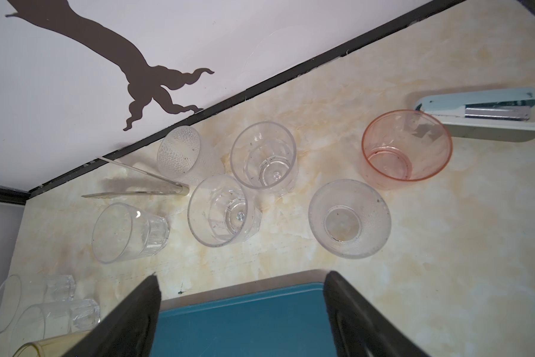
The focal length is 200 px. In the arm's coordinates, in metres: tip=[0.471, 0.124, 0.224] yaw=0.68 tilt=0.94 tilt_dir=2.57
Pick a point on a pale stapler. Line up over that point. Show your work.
Pale stapler: pixel (473, 111)
Spot straight below the gripper: (303, 273)
Gap right in the image ≈ 0.215 m
Gap up in the image ≈ 0.164 m
Image right, in the arm's axes = (cos(yaw), sin(yaw)) = (cos(0.68), sin(0.68)) = (0.778, 0.629)
Image up, in the arm's axes = (-sin(yaw), cos(yaw)) = (-0.629, 0.778)
Move = gap right · image right + gap up · image up = 0.215 · (0.778, 0.629) + 0.164 · (-0.629, 0.778) = (0.064, 0.263) m
Target = tip + move = (0.471, 0.124) + (0.064, 0.263) = (0.535, 0.387) m
Distance to move = √(0.064² + 0.263²) = 0.271 m
Already lined up (within 0.02 m)? 0.271 ≥ 0.02, so no
